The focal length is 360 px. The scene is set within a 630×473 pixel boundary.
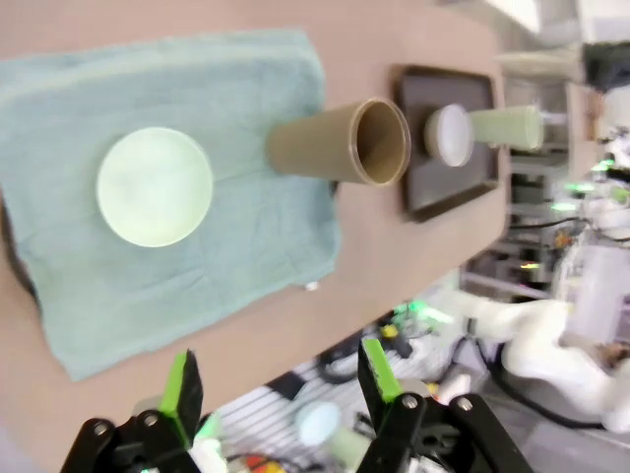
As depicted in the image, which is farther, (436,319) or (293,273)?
(436,319)

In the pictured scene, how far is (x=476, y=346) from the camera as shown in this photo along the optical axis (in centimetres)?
87.4

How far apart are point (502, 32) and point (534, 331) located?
3.030 meters

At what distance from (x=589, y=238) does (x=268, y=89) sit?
2.657 m

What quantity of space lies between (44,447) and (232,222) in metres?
0.399

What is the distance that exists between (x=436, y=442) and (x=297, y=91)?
437mm

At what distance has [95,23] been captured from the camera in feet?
0.951

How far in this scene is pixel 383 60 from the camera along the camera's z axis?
54.2 cm

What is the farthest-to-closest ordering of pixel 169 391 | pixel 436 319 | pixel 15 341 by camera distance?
pixel 436 319
pixel 15 341
pixel 169 391

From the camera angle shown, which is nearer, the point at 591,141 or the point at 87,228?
the point at 87,228

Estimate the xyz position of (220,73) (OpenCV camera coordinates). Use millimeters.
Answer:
(-102, -198, 377)

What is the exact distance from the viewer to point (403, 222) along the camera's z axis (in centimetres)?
64.3

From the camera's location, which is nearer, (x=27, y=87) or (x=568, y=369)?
(x=27, y=87)

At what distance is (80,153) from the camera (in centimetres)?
31.1

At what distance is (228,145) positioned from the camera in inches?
16.14

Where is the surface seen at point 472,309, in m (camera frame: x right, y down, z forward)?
(0.444, 0.178, 0.880)

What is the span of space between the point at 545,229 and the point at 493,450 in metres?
2.405

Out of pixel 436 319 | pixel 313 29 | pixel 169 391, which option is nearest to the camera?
pixel 169 391

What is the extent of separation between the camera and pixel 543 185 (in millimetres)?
1906

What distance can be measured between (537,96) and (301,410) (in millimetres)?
4048

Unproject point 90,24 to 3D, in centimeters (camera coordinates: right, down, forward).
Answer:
(-23.8, -24.0, 28.6)

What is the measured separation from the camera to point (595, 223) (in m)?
2.075

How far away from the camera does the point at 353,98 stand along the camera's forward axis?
52.0 cm
